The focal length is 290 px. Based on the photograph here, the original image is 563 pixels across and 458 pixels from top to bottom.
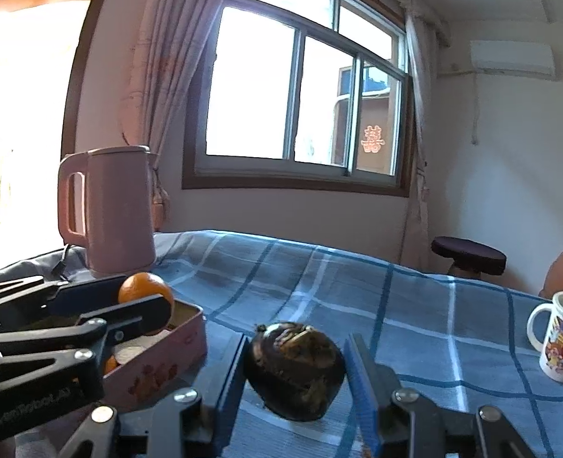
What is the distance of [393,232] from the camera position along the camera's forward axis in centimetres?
229.8

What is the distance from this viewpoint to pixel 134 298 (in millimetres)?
147

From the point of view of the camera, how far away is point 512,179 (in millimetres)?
1768

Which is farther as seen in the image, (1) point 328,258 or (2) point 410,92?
(2) point 410,92

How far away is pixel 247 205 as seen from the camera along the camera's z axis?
1.44 m

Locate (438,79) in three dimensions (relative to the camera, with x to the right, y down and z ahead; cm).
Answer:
(145.9, -149.8, 220.0)

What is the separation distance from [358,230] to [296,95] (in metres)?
1.03

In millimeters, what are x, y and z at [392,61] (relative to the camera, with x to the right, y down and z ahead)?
(942, -1522, 2108)

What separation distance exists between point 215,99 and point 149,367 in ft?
4.47

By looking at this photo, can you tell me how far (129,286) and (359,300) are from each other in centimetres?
31.5

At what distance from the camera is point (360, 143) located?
202.1 centimetres

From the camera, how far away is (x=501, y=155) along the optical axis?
1.83 metres

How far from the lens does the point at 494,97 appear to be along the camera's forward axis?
1.79 m

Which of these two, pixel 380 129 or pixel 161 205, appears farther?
pixel 380 129

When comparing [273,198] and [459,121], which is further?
[459,121]

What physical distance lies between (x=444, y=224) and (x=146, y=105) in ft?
8.05

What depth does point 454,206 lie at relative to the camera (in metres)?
2.24

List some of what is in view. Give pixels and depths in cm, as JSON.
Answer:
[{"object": "dark brown mangosteen", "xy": [295, 371], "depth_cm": 9.4}, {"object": "box", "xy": [162, 355], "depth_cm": 21.6}]
